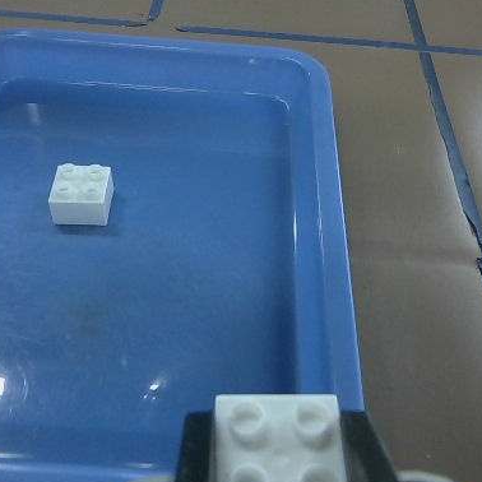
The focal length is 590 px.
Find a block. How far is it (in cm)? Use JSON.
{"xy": [277, 459], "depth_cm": 13.7}
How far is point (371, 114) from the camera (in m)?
0.449
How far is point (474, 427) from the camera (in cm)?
28.2
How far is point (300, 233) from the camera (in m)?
0.353
